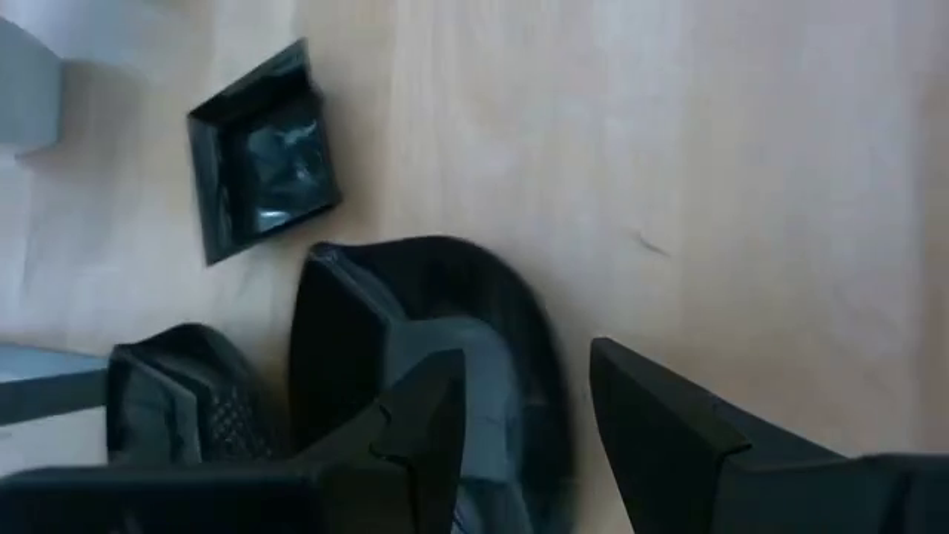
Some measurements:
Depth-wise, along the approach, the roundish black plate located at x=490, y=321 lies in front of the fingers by 2.4 centimeters.
